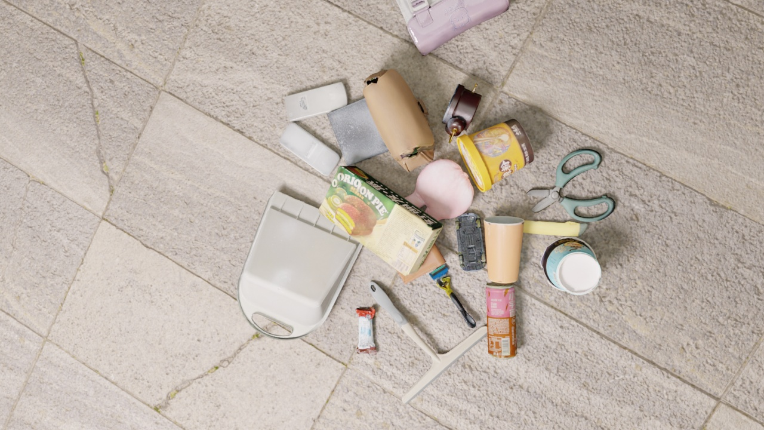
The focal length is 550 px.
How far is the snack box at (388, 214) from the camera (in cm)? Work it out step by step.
Opposite edges: (329, 186), (428, 253)
Real size ≈ 23.8 cm
Size in pixels = √((428 - 329)² + (253 - 186)²) = 120 px
Depth = focal length · real size / size in pixels = 550 · 23.8 / 120 = 109.1 cm
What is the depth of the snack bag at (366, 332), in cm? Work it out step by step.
Opposite edges: (365, 306), (366, 352)
Real size ≈ 9.8 cm
Size in pixels = √((366 - 365)² + (352 - 306)²) = 46 px
Depth = focal length · real size / size in pixels = 550 · 9.8 / 46 = 117.2 cm
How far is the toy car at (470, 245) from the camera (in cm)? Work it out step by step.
Opposite edges: (467, 212), (473, 270)
Real size ≈ 11.8 cm
Size in pixels = √((473 - 467)² + (270 - 212)²) = 58 px
Depth = focal length · real size / size in pixels = 550 · 11.8 / 58 = 111.9 cm
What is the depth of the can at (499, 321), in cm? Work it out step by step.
Opposite edges: (499, 285), (502, 358)
Real size ≈ 14.7 cm
Size in pixels = √((502 - 499)² + (358 - 285)²) = 73 px
Depth = focal length · real size / size in pixels = 550 · 14.7 / 73 = 110.8 cm
